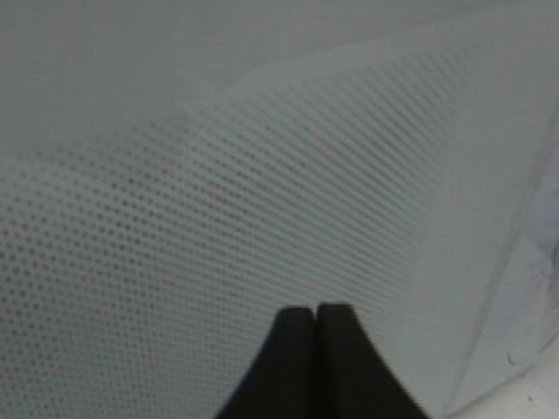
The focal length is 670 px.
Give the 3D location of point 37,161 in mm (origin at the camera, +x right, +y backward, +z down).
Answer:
(-42, -120, -9)

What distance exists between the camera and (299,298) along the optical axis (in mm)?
179

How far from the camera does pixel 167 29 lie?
12.0 centimetres

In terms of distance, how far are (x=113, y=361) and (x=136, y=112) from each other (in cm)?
6.0

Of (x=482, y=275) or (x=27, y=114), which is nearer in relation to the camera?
(x=27, y=114)

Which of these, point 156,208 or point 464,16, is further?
point 464,16

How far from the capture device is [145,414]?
168 mm

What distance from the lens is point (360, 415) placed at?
8.3 cm

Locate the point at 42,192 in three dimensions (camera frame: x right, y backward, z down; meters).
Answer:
(-0.043, -0.123, -0.003)

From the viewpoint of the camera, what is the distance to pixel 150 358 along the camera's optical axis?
0.159 meters

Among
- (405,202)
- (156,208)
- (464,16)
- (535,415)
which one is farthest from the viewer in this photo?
(535,415)

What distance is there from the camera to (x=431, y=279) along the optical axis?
216 millimetres

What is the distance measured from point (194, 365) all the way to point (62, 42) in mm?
88

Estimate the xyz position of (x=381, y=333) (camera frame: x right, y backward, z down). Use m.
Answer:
(0.033, -0.215, 0.040)

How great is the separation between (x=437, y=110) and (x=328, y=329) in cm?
8.7

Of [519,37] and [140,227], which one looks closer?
[140,227]

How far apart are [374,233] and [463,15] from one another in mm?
62

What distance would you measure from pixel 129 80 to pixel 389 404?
0.238 ft

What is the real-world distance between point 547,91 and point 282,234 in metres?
0.094

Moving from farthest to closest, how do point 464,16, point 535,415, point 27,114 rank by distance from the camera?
point 535,415 > point 464,16 > point 27,114

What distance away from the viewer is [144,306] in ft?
0.491

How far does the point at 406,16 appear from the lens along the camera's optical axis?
150 millimetres

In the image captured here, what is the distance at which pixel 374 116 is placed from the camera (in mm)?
161
